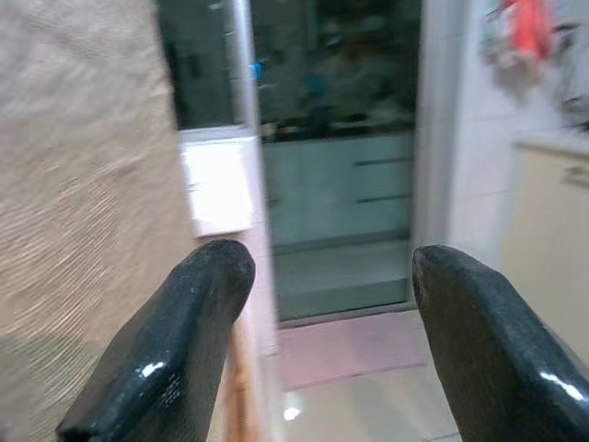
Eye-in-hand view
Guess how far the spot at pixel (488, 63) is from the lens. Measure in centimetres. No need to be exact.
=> roughly 91 centimetres
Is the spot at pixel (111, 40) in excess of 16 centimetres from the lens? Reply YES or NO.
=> YES
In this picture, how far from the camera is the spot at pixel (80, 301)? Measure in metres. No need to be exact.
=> roughly 0.14 metres
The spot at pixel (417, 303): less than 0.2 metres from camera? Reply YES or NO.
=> YES
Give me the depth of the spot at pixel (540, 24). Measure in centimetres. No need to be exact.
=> roughly 85 centimetres
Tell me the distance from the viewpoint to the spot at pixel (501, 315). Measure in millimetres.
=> roughly 64 millimetres
